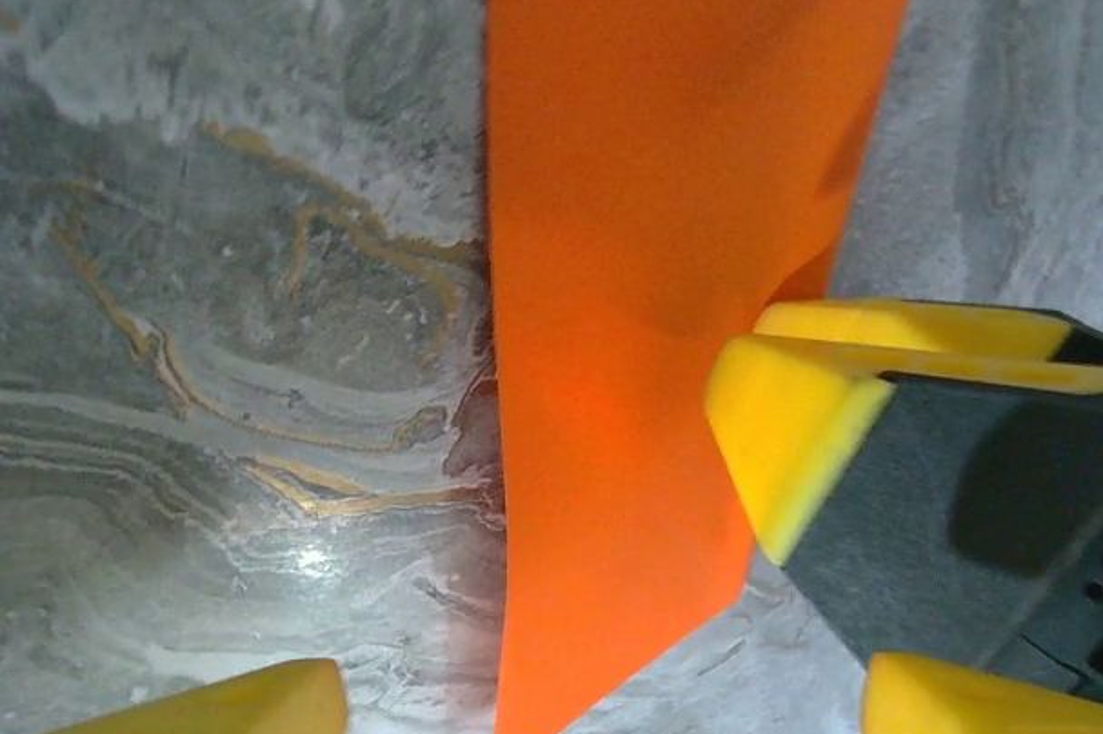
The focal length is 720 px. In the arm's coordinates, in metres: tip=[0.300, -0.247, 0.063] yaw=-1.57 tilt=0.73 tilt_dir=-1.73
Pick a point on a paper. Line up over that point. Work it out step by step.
Paper: pixel (636, 264)
Spot straight below the gripper: (415, 520)
Gap right in the picture ≈ 0.049 m
Gap up in the picture ≈ 0.036 m
Picture right, in the arm's axes = (cos(yaw), sin(yaw)) = (cos(-1.57), sin(-1.57)) = (0.001, -1.000)
Picture up, in the arm's axes = (-sin(yaw), cos(yaw)) = (1.000, 0.001)
Move = gap right × picture right + gap up × picture up = 0.049 × (0.001, -1.000) + 0.036 × (1.000, 0.001) = (0.036, -0.049) m
Target = tip + move = (0.300, -0.247) + (0.036, -0.049) = (0.336, -0.296) m
Length of the move = √(0.036² + (-0.049)²) = 0.061 m
Lined up already (within 0.02 m)? 0.061 ≥ 0.02, so no
